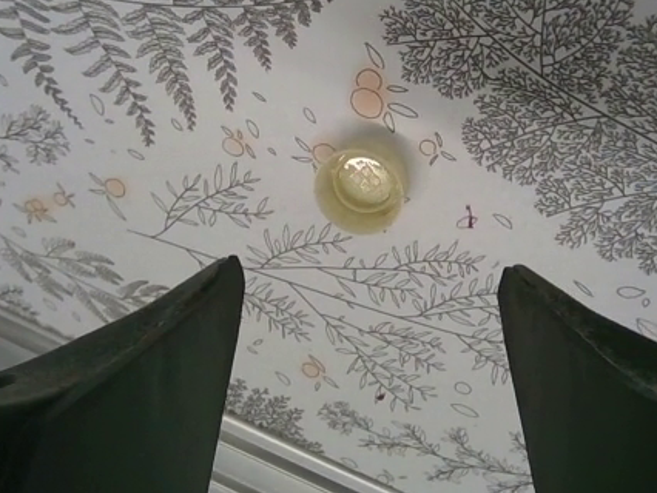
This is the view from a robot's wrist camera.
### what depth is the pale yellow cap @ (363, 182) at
Approximately 20.4 cm.

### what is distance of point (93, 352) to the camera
Roughly 9.1 cm.

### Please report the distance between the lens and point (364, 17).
18.1 cm.

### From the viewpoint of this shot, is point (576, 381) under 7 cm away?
No.

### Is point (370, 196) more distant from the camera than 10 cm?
Yes.

